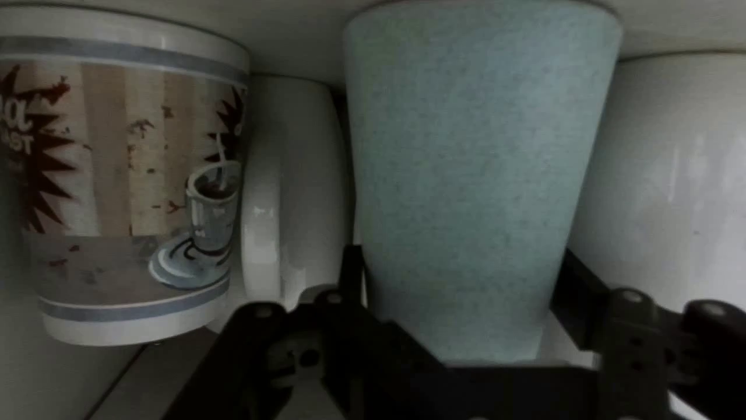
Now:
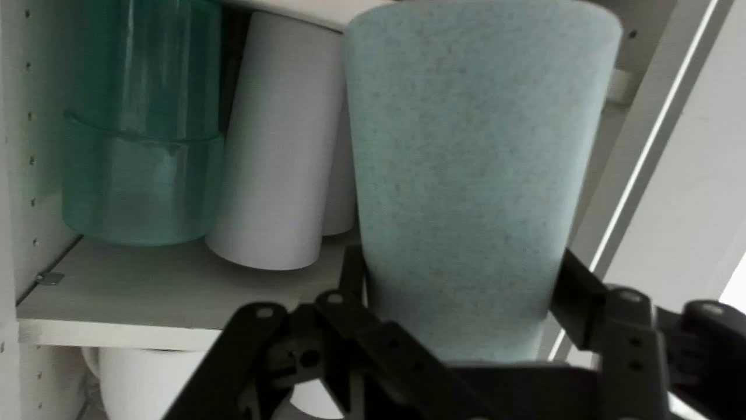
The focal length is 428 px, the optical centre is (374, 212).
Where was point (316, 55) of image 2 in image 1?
out of view
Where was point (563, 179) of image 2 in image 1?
moved
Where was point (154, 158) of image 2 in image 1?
out of view
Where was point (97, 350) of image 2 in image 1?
out of view
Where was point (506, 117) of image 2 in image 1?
moved
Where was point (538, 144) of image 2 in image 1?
moved
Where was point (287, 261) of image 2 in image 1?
out of view
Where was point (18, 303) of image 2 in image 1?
out of view
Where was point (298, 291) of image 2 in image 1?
out of view
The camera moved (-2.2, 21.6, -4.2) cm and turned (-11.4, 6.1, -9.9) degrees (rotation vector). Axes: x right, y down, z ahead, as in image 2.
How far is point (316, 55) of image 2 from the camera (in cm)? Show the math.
Same point in image 1: out of view, so can't triangulate
Depth ≈ 27.1 cm
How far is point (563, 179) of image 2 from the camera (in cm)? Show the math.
Same point in image 1: it moved, so can't triangulate
Depth ≈ 11.7 cm
